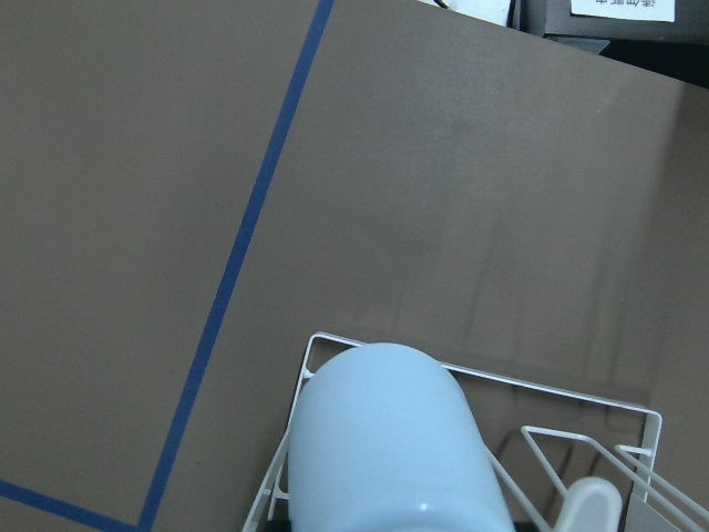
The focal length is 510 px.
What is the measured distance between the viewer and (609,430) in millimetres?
337

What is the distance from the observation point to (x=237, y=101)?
1.151 feet

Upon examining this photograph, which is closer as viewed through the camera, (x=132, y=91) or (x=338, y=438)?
(x=338, y=438)

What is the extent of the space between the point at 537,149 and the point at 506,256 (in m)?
0.076

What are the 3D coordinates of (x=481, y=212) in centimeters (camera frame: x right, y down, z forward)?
(8.5, -3.5, 34.5)

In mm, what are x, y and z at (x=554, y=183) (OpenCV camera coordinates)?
(134, -55, 346)

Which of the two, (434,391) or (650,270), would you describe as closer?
(434,391)

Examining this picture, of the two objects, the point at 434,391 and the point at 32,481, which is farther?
the point at 32,481

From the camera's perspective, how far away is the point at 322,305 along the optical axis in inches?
13.49

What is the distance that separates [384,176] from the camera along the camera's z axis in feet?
1.139

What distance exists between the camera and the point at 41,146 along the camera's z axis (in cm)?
35.0

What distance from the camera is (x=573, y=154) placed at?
347 mm

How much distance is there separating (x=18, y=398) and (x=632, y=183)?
1.432 ft

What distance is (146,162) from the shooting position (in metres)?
0.349

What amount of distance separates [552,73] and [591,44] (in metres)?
0.079

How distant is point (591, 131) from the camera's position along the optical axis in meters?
0.348

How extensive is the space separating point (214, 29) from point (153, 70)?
0.166 feet

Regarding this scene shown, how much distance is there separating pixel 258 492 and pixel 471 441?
0.229m

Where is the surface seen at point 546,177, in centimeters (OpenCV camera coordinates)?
(12.9, -5.8, 34.6)

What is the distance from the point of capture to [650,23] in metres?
0.387

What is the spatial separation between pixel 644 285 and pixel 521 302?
0.083m
